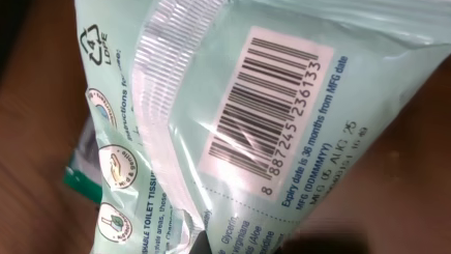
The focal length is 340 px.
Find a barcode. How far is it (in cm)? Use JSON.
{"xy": [273, 89], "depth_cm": 5.9}
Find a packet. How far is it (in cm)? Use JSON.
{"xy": [267, 58], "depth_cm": 5.9}
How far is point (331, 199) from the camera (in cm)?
25.4
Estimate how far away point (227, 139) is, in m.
0.06
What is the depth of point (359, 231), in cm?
24.4
